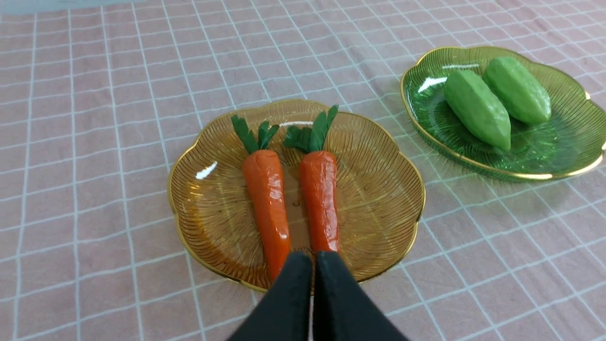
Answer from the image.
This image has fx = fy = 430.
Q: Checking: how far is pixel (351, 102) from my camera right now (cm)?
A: 56.3 centimetres
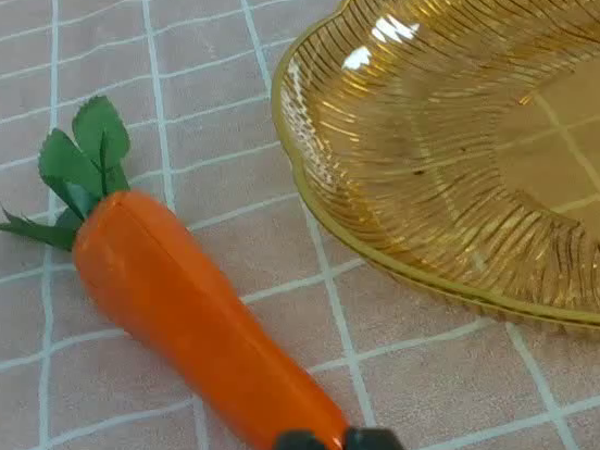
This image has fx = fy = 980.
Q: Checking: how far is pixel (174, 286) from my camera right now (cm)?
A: 29.3 centimetres
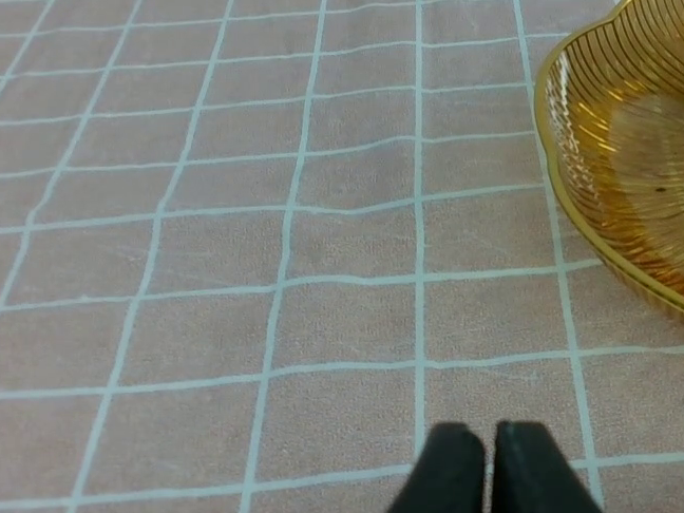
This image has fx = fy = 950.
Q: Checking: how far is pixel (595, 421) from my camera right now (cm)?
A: 26.4 centimetres
